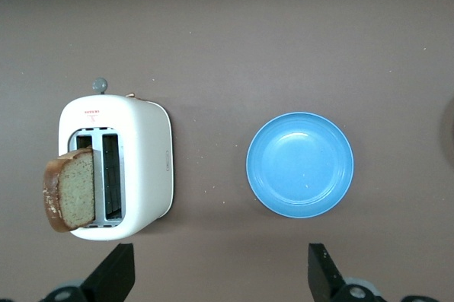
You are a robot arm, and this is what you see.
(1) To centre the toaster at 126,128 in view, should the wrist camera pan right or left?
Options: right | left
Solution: left
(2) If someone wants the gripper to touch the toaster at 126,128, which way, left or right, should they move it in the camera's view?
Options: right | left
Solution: left
